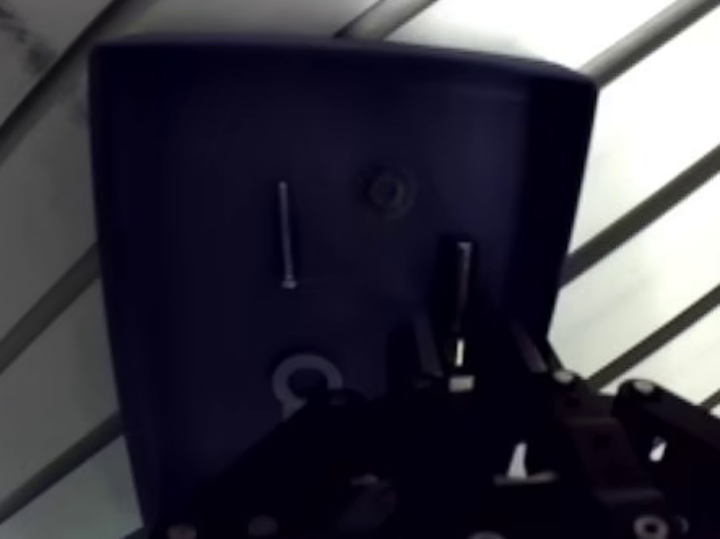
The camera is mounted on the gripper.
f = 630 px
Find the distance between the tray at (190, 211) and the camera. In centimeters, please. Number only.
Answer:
17.6
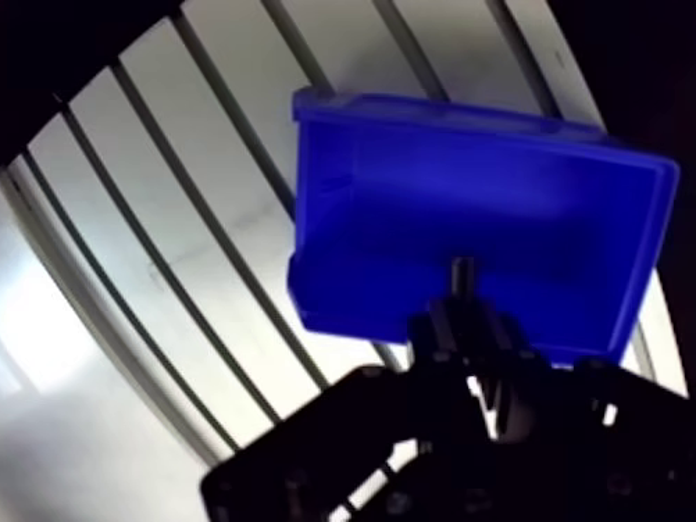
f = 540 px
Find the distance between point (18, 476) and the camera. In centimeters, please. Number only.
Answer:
46.0
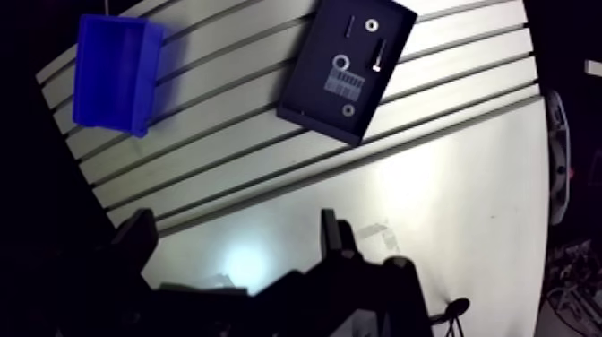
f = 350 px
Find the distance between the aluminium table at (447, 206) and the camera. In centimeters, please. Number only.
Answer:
54.4
